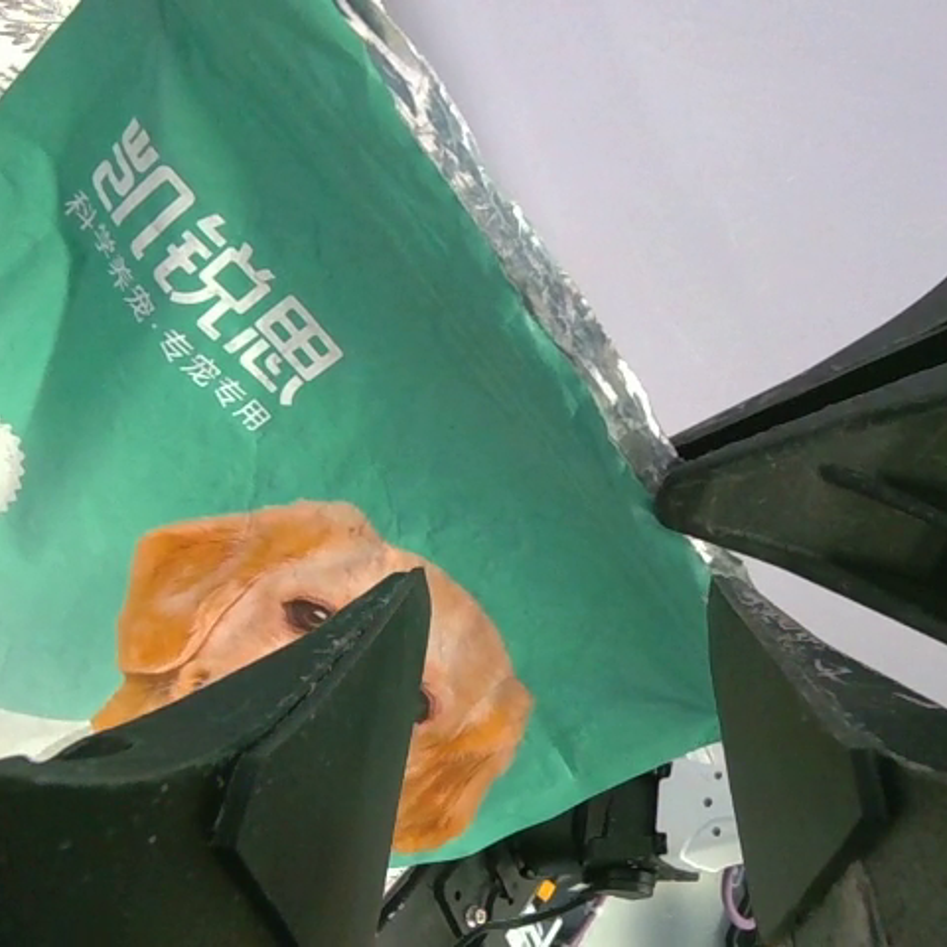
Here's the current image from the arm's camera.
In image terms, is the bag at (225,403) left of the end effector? yes
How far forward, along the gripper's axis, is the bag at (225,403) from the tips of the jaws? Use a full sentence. The fingertips would draw level with the bag at (225,403) after a forward move of 2.1 inches.
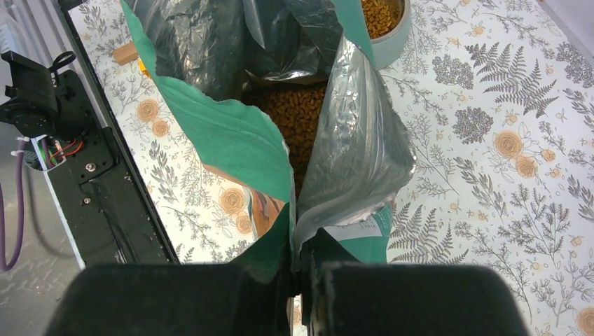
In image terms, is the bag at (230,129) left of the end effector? yes
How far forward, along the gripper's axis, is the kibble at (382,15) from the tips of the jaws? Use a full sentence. The fingertips would draw level with the kibble at (382,15) after a forward move of 16.4 inches.
